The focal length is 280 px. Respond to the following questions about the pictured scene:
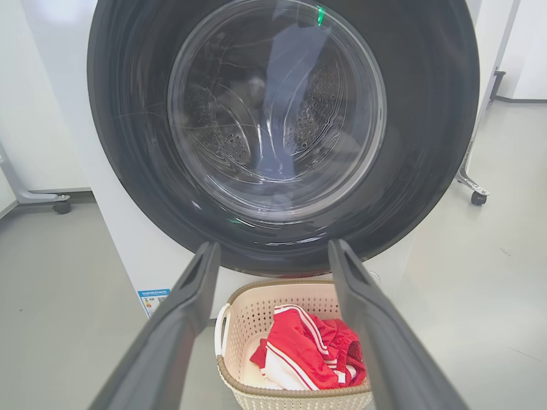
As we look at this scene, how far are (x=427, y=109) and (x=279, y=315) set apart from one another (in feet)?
1.276

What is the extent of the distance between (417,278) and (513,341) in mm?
225

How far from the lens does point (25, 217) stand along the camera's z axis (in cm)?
99.6

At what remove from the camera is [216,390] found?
506 mm

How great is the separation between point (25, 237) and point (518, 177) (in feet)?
6.586

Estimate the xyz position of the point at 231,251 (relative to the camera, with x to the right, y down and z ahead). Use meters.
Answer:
(-0.068, 0.078, 0.460)

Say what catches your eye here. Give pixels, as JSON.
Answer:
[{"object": "perforated steel drum", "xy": [315, 107]}]

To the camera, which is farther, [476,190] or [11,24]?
[476,190]

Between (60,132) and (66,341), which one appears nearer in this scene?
(66,341)

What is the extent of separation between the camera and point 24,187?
966 mm

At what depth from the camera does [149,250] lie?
49.8cm

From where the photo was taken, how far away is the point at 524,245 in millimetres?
861

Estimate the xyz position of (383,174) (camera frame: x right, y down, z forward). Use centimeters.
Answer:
(14.6, -4.0, 37.6)

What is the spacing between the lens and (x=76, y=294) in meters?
0.697

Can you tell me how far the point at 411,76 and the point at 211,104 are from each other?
26.5 centimetres

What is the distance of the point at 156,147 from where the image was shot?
0.402 metres

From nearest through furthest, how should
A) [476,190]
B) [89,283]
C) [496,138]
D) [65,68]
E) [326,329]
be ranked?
[65,68]
[326,329]
[89,283]
[476,190]
[496,138]

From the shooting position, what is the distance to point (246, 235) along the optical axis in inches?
18.14
